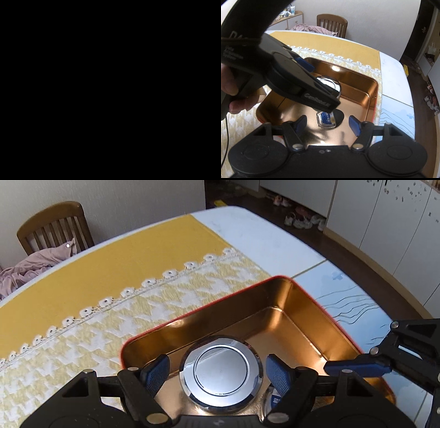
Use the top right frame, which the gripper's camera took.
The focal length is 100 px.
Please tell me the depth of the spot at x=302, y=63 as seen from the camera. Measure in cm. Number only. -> 18.5
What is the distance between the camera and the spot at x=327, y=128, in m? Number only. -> 0.195
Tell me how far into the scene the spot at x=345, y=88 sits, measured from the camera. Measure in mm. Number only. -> 253
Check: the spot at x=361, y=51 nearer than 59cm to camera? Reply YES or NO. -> YES
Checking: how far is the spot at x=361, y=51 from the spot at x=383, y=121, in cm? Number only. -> 30.5
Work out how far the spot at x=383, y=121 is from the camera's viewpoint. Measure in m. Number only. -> 0.214
